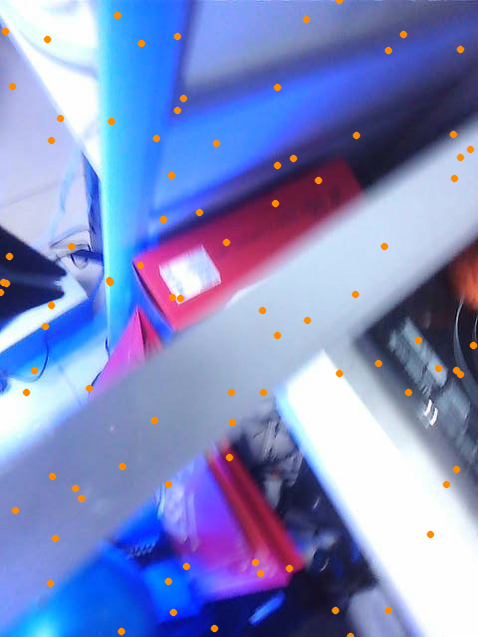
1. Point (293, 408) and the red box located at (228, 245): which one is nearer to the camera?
point (293, 408)
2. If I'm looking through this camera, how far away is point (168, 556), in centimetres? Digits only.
64.8
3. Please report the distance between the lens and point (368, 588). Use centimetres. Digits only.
66.6
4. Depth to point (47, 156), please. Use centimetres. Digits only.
78.2
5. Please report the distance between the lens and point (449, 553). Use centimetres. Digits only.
41.2
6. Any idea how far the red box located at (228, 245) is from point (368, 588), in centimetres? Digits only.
53.7
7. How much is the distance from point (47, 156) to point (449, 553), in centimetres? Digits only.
81.0
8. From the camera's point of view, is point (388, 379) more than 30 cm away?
Yes.
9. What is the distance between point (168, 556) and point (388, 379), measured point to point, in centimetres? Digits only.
43.6
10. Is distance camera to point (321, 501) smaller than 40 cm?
No.
